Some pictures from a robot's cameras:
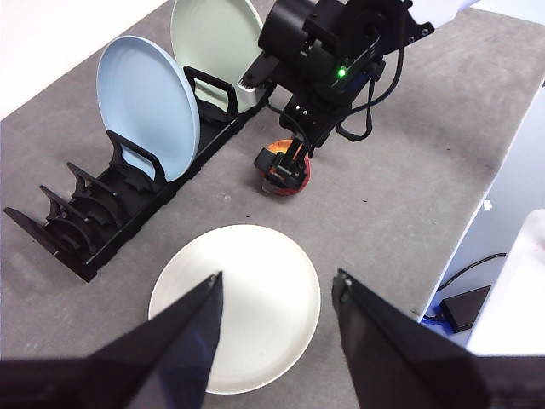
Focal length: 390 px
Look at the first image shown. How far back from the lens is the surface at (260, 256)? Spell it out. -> fifty centimetres
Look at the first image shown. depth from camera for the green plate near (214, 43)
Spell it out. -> sixty-one centimetres
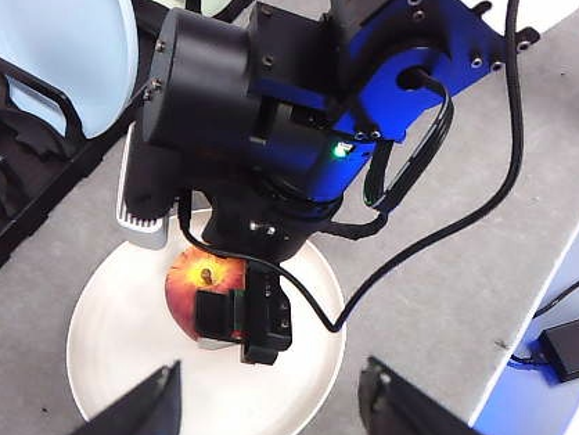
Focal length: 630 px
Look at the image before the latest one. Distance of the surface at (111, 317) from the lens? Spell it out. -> forty-nine centimetres
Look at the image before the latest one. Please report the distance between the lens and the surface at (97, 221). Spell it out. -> fifty-five centimetres
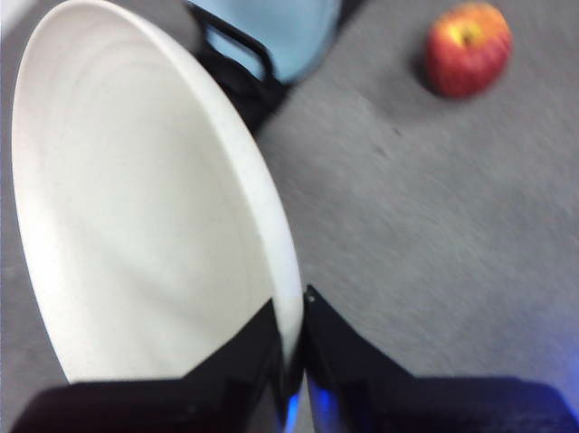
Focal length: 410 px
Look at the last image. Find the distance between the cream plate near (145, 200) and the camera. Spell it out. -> eighteen centimetres
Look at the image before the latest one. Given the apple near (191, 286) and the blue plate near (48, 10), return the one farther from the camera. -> the blue plate
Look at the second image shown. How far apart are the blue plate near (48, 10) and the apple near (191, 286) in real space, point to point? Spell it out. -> thirty centimetres
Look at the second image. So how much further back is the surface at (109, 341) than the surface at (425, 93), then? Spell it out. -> twenty-one centimetres
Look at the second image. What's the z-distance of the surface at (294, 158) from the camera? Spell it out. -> twenty-nine centimetres
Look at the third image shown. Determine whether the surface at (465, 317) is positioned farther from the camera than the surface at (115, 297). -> yes
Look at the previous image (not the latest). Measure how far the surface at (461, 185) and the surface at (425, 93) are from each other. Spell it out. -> twenty-seven centimetres
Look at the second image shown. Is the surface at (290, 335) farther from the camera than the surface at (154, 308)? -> no
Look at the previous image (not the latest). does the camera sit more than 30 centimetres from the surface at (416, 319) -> yes
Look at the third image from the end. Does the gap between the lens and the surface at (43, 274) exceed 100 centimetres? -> no
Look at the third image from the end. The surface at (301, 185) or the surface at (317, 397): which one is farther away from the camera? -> the surface at (301, 185)
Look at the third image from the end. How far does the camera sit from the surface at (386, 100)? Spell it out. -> sixty-five centimetres
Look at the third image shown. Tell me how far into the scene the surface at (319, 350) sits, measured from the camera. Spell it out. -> nine centimetres
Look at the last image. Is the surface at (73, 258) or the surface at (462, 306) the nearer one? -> the surface at (73, 258)
